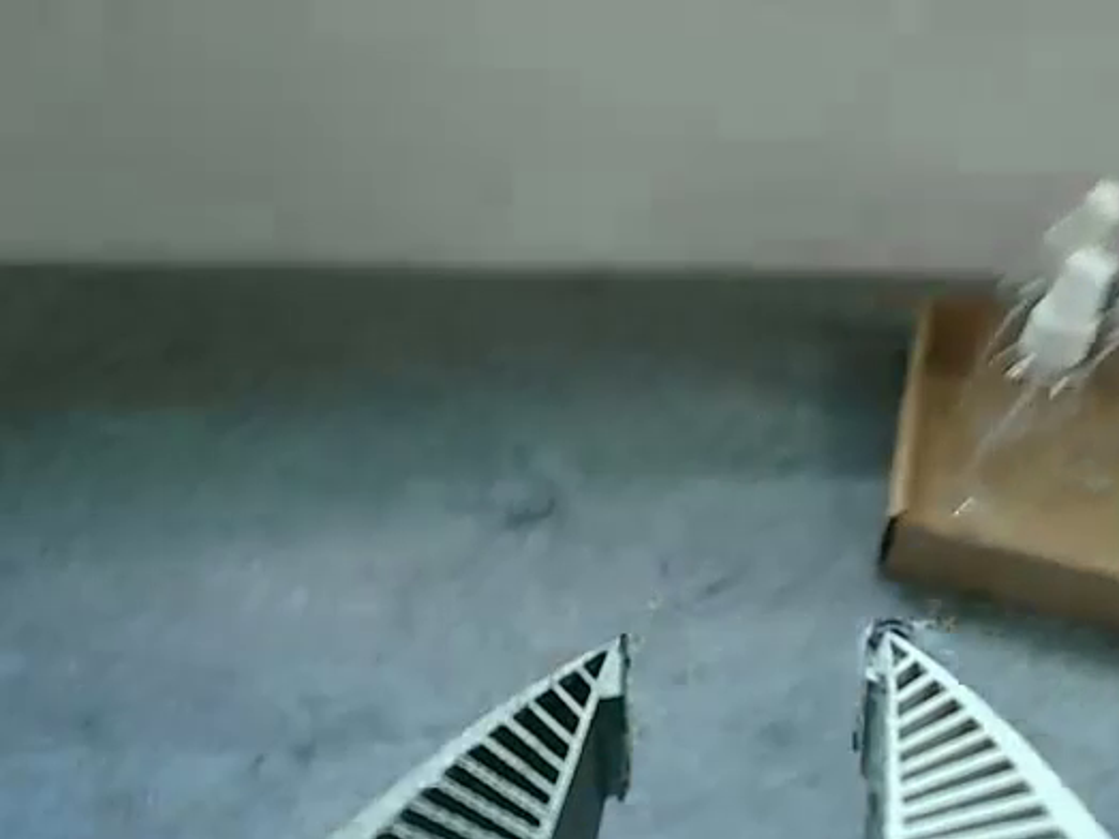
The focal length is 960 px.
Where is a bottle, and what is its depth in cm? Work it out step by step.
Location: (1038, 426)
Edges: (987, 371), (1079, 395)
Size in the image = √((1079 - 987)² + (395 - 371)²) = 95 px
True size ≈ 4.1 cm
Distance = focal length × true size / size in the image = 960 × 4.1 / 95 = 41.4 cm
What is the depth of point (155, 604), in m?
0.39
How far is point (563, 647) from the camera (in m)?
0.37
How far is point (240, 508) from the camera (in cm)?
41.4
